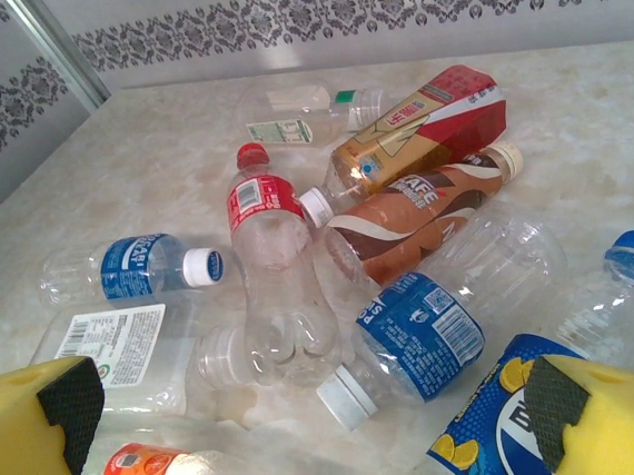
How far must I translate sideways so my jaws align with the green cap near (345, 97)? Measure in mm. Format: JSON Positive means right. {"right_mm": 33}
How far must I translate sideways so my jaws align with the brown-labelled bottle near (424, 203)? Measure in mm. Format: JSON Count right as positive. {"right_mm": 76}
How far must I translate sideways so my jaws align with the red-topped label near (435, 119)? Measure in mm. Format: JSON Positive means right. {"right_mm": 95}
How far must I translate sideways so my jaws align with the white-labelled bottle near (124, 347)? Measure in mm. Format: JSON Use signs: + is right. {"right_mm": -130}
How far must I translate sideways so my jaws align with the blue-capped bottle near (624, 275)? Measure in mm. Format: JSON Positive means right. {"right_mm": 176}
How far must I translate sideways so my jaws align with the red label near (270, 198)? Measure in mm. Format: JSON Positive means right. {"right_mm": -32}
